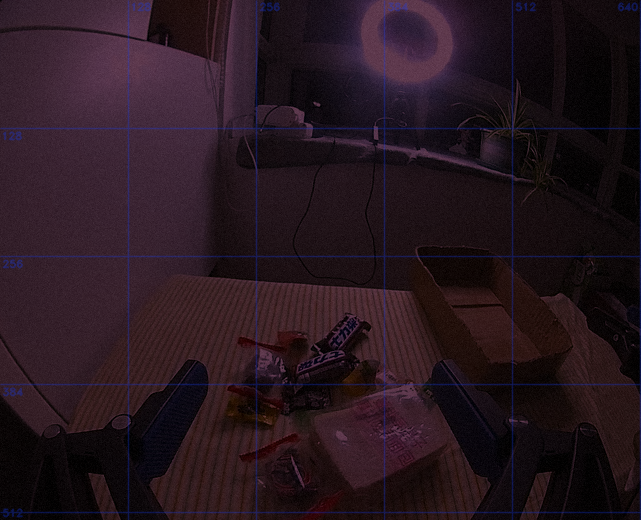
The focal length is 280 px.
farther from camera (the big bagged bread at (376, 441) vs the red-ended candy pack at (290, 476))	The big bagged bread
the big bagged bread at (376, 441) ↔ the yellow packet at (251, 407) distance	12.0 centimeters
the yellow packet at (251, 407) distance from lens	23.4 centimeters
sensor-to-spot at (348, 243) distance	73.6 centimeters
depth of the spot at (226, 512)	14.4 centimeters
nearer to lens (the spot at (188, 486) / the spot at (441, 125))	The spot at (188, 486)
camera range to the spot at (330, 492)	15.6 centimeters
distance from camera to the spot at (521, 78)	105.1 centimeters
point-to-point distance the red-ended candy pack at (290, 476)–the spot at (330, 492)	3.3 centimeters
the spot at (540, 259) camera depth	73.9 centimeters
